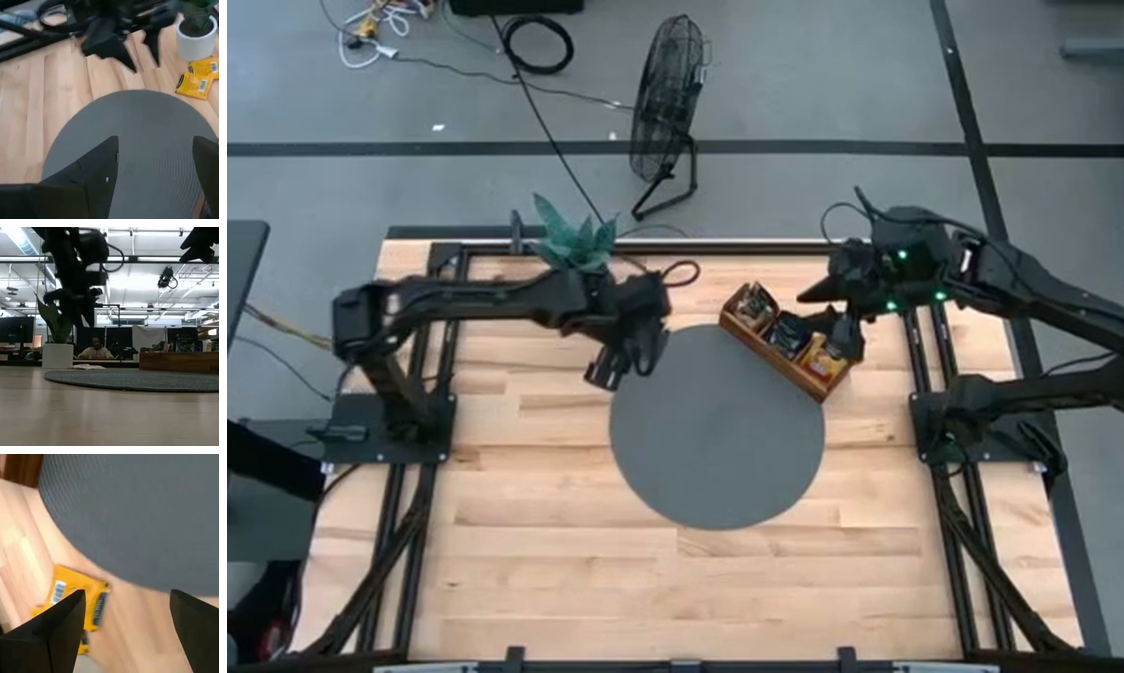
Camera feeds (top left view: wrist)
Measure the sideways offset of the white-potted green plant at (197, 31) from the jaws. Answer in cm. 12.5 centimeters right or so.
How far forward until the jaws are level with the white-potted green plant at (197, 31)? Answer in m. 0.397 meters more.
